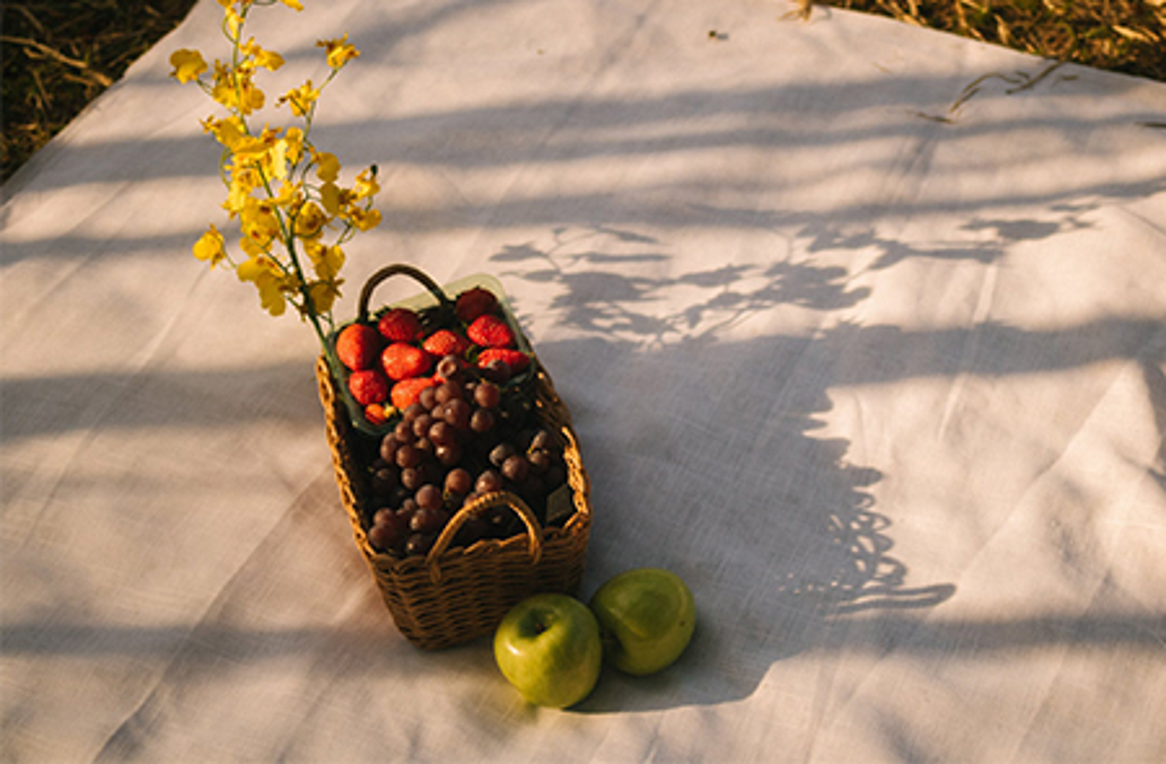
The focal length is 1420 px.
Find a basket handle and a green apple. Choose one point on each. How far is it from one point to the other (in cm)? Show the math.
Basket handle: at (475, 508), depth ≈ 95.7 cm
Green apple: at (550, 648), depth ≈ 98.9 cm
Gap in the image plane ≈ 11.2 cm
Depth gap = 98.9 − 95.7 = 3.2 cm
Distance = √(gap in the image plane² + depth gap²) = √(11.2² + 3.2²) = 11.6 cm
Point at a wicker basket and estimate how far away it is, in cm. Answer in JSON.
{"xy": [478, 568], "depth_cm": 100.2}
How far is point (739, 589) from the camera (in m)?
1.11
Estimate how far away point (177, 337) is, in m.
1.25
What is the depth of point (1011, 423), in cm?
120.7
